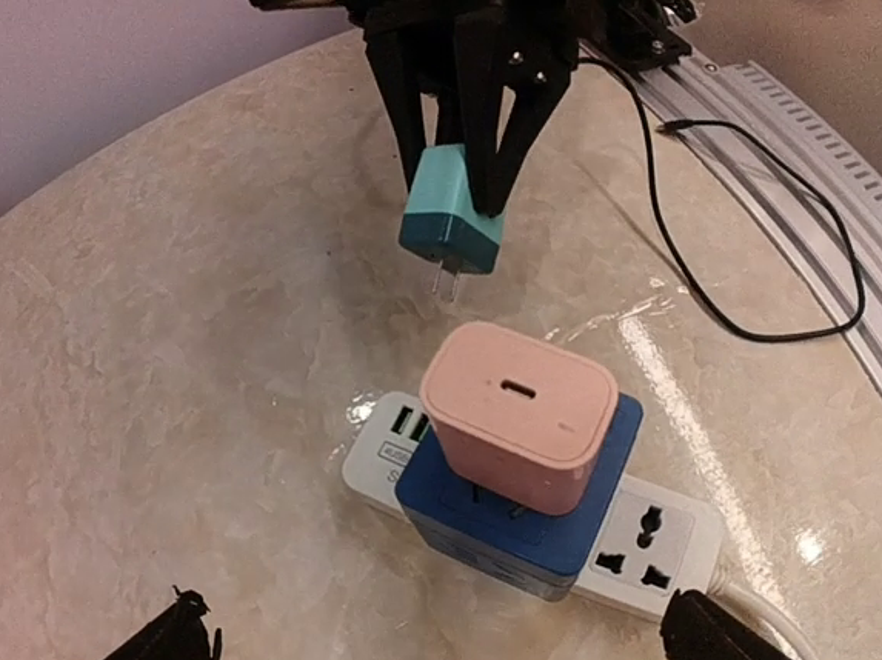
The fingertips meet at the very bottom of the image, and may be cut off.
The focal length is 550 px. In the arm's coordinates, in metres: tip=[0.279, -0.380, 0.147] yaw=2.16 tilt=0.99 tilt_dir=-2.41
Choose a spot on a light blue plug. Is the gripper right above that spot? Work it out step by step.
Light blue plug: at (444, 228)
Where the gripper would land: (506, 636)
Offset right in the picture ~ -0.003 m
Offset up in the picture ~ 0.141 m
Picture right, in the arm's axes = (cos(yaw), sin(yaw)) = (cos(2.16), sin(2.16)) = (-0.556, 0.831)
Picture up, in the arm's axes = (-sin(yaw), cos(yaw)) = (-0.831, -0.556)
Move = offset right * picture right + offset up * picture up = -0.003 * (-0.556, 0.831) + 0.141 * (-0.831, -0.556) = (-0.116, -0.081) m
New position = tip + move = (0.279, -0.380) + (-0.116, -0.081) = (0.163, -0.461) m
Length of the move = sqrt((-0.116)**2 + (-0.081)**2) = 0.141 m
Lined up (within 0.02 m)? 0.141 >= 0.02, so no
